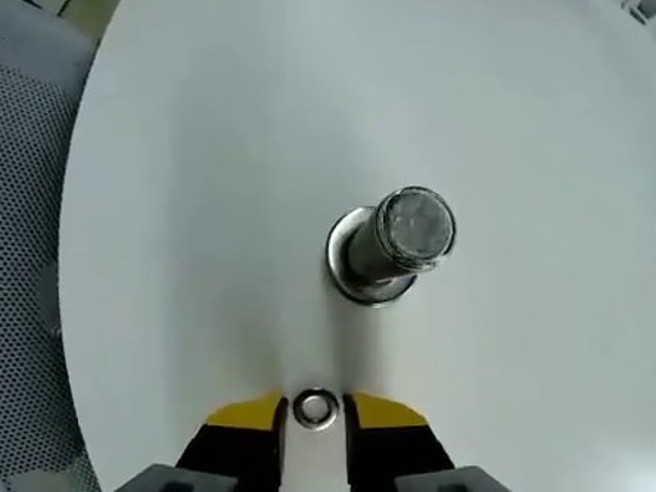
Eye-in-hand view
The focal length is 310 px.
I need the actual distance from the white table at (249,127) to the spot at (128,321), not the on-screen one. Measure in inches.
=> 4.4
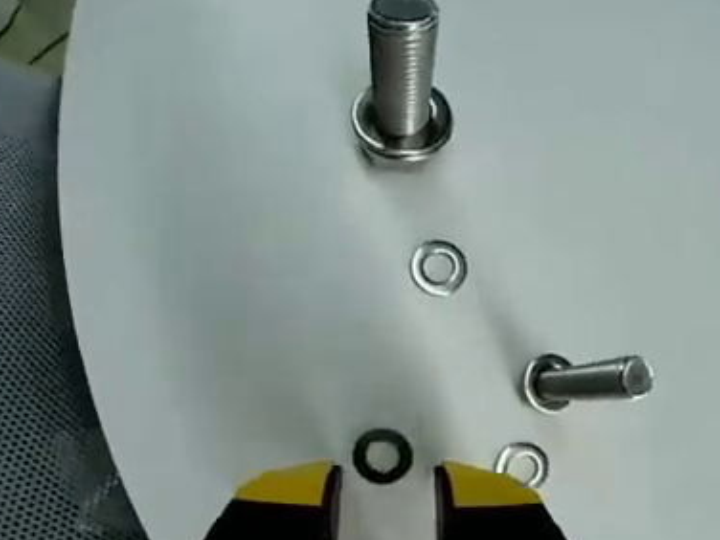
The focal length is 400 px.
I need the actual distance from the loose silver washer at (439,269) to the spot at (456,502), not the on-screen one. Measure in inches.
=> 3.1
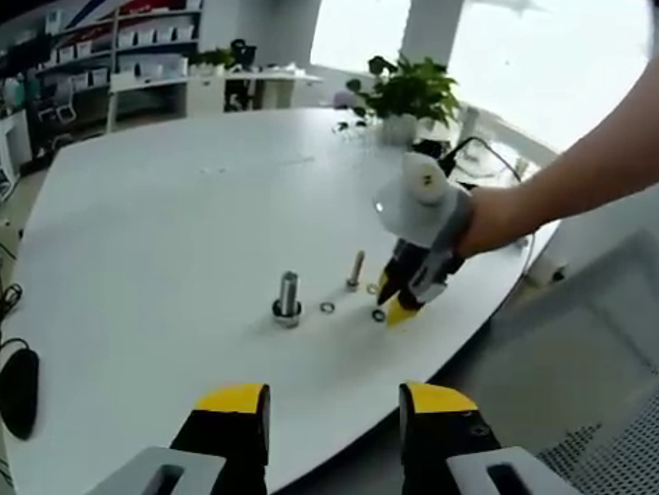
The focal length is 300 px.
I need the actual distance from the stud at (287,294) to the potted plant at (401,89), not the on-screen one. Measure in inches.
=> 35.9
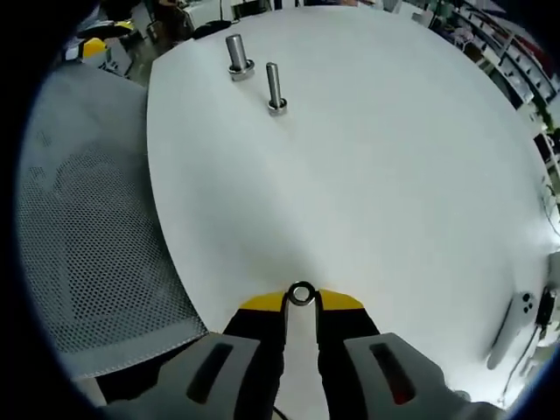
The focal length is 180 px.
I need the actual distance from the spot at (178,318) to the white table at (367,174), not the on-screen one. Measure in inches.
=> 8.3
